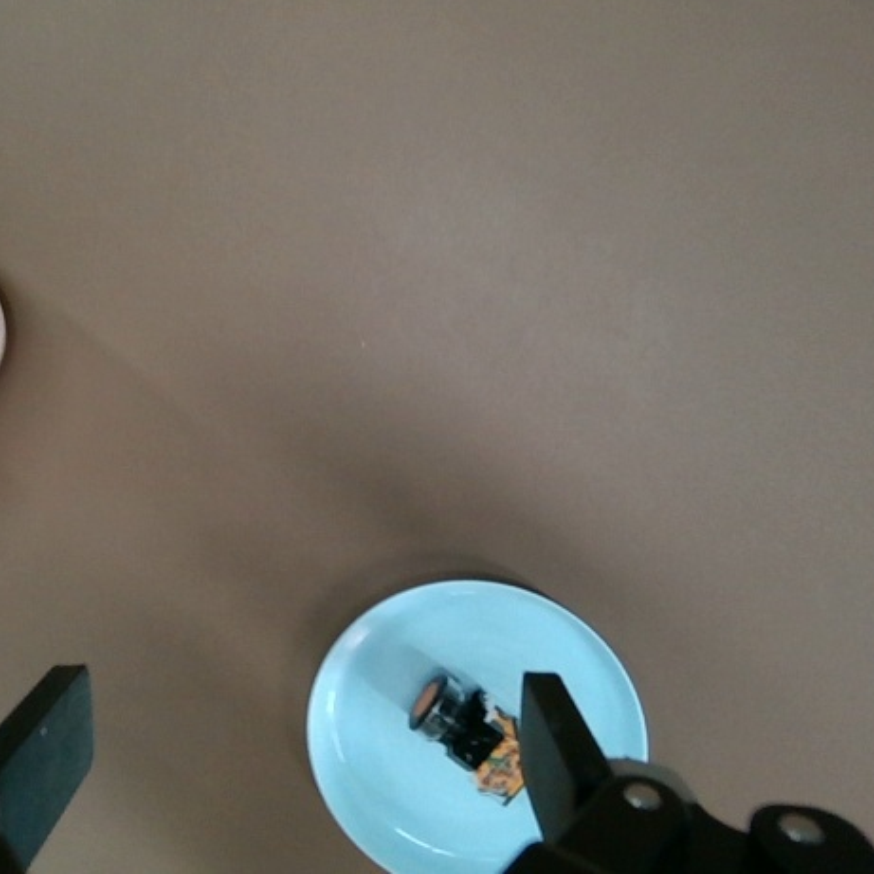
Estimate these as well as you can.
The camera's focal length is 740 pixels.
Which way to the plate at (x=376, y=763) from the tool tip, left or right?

right

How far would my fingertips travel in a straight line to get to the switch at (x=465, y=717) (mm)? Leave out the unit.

260

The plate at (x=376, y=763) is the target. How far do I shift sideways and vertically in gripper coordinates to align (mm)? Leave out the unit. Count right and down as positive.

22, 168

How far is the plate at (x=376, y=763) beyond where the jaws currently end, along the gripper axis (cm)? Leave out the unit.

24.4

